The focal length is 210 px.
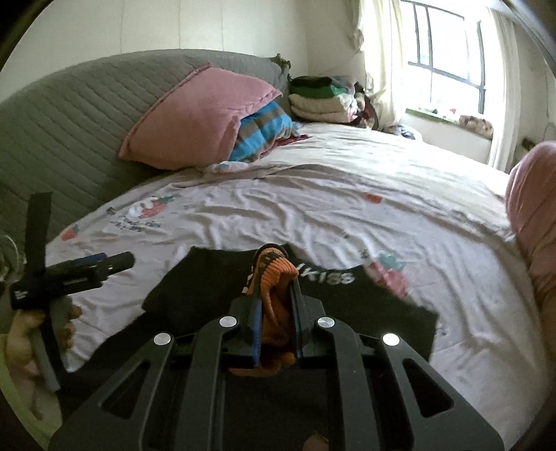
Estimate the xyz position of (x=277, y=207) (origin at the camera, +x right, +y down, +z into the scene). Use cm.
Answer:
(0.2, -4.8, 49.6)

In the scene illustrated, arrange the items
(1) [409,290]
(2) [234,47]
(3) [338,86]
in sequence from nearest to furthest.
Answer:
(1) [409,290], (2) [234,47], (3) [338,86]

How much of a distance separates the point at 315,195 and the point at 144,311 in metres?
0.455

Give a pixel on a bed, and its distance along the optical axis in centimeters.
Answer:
(347, 194), 52.8 centimeters

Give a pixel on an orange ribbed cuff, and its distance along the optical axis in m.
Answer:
(274, 274), 0.105 m

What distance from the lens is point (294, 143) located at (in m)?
1.002

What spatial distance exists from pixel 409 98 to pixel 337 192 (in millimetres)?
2495

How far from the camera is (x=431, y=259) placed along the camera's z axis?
33.3cm

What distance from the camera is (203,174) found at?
662mm

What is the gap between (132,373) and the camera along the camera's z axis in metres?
0.043

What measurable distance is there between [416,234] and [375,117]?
2103 mm

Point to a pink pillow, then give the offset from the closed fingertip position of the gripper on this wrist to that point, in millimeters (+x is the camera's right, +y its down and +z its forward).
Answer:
(205,118), offset (-233, -396, 475)

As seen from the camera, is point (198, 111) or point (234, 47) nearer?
point (198, 111)

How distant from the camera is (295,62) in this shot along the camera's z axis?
1.874 m

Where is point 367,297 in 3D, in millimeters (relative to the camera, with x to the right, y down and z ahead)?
(135, 102, 284)

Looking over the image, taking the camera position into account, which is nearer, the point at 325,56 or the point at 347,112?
the point at 347,112

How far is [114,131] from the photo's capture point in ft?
1.860

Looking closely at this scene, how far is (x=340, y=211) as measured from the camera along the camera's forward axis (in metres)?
0.476

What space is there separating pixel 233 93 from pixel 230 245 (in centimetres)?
64.8

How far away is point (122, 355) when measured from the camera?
0.187m
